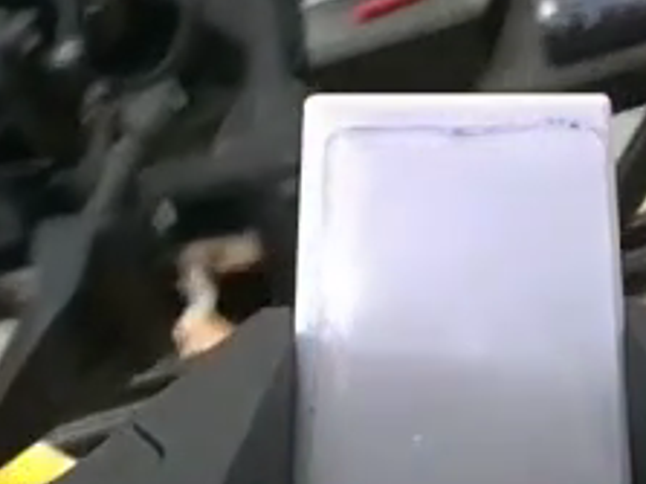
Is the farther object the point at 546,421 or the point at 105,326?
the point at 105,326

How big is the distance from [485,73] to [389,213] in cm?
77.9

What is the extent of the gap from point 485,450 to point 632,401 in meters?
0.017

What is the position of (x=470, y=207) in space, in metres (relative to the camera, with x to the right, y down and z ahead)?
(0.015, -0.004, 0.094)

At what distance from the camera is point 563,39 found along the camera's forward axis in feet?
2.571

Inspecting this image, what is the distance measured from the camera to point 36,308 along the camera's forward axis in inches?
10.93

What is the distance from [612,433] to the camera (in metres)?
0.089

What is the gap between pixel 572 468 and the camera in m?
0.089

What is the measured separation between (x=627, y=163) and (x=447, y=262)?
44.8 cm

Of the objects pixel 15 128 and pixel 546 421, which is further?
pixel 15 128

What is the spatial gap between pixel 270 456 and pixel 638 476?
3.8cm

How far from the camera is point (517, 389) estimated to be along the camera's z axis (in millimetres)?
91

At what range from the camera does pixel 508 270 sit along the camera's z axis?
9.3 cm

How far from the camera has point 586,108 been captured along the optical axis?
9.6cm

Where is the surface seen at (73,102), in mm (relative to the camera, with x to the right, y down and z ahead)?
(-85, -48, 323)

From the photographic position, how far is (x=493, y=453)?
90 millimetres

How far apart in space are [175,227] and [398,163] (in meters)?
0.210

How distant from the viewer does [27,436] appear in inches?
10.49

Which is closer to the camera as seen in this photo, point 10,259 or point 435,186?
point 435,186

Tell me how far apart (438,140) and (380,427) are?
29 mm

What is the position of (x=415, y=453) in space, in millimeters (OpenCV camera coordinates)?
(9, 20, 90)
